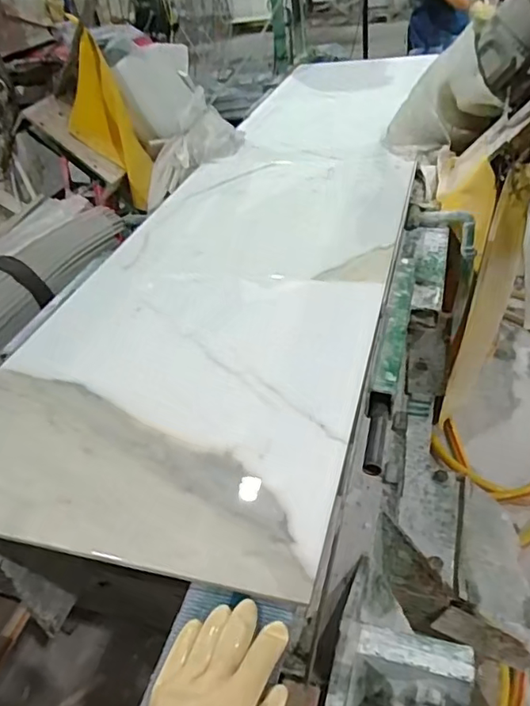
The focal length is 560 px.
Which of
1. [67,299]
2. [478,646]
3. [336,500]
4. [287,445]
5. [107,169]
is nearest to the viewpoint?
[336,500]

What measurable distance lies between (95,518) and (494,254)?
111.3 centimetres

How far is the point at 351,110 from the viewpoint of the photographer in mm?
1805

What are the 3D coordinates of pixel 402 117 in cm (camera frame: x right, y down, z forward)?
(36.6, -62.5, 148.0)

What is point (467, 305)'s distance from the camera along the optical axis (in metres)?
1.404

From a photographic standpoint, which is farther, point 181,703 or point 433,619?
point 433,619

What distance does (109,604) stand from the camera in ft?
4.011

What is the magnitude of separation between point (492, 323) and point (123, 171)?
113.5 centimetres

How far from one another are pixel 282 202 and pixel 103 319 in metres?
0.615

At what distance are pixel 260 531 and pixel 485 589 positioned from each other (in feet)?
1.738

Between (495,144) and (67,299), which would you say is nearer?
(67,299)

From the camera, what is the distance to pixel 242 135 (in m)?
1.762

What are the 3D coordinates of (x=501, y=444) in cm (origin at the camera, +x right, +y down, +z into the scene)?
(69.8, 27.1, 164.2)

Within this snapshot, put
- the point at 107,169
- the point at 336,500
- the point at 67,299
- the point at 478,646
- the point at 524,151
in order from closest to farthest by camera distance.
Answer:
the point at 336,500
the point at 478,646
the point at 67,299
the point at 524,151
the point at 107,169

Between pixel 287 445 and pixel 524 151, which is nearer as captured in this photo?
pixel 287 445

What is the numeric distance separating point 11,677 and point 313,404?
1062 millimetres

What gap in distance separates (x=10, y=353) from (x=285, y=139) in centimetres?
111.6

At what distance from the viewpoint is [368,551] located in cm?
77.7

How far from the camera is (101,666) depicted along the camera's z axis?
4.119 feet

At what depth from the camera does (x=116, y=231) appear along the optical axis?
1431 millimetres

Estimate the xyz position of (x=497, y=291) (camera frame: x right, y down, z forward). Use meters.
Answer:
(0.601, -0.159, 1.438)

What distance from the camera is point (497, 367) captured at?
75.63 inches

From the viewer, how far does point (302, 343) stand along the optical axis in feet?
2.948
